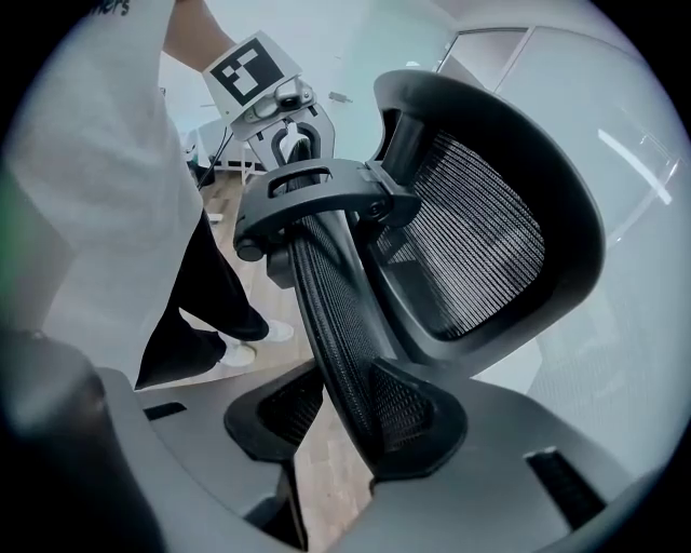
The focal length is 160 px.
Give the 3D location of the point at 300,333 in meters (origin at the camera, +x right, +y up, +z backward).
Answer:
(-0.260, -0.330, -0.882)

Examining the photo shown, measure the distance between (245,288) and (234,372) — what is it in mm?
469

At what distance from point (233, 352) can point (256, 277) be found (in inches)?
18.23

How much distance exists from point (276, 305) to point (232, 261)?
422mm

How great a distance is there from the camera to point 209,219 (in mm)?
1008

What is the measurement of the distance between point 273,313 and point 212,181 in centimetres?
156.1

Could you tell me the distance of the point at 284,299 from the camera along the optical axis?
0.941 m

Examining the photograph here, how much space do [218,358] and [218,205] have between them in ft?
4.018

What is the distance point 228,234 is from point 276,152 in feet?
3.805

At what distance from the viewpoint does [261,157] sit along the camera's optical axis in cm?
16.0

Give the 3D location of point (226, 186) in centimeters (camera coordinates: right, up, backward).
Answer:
(-118.7, 88.1, -127.7)

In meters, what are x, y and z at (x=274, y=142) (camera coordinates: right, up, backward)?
(-0.086, 0.161, -0.155)

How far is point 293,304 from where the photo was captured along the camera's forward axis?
0.947 meters

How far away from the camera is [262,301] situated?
888 mm

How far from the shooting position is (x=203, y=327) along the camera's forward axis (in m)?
0.683

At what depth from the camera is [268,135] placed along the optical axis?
0.146 meters

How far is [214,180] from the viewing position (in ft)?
4.166

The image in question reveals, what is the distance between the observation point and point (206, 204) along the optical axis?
1098 millimetres
